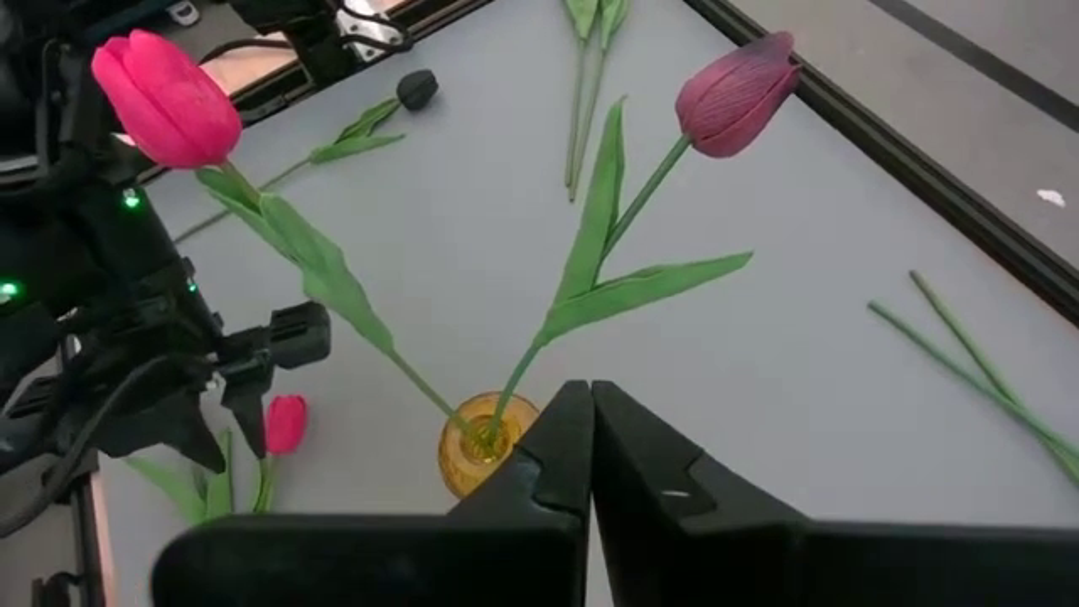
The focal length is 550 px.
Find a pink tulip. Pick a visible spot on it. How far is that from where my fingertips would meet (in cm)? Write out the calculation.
Where the fingertips would meet: at (594, 399), depth ≈ 10.9 cm
Pink tulip: at (177, 115), depth ≈ 19.1 cm
Ahead = object depth - fingertip depth = 19.1 - 10.9 = 8.2 cm
Right of the fingertips ≈ -13.9 cm
Down from the fingertips ≈ -8.6 cm
Straight-line distance = √(ahead² + right² + down²) = √(8.2² + (-13.9)² + (-8.6)²) = 18.3 cm
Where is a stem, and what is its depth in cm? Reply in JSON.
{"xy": [594, 93], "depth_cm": 55.2}
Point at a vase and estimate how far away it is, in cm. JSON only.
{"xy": [469, 457], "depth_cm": 31.9}
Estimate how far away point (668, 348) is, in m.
0.43
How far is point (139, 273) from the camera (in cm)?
29.8
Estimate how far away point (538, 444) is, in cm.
7.5
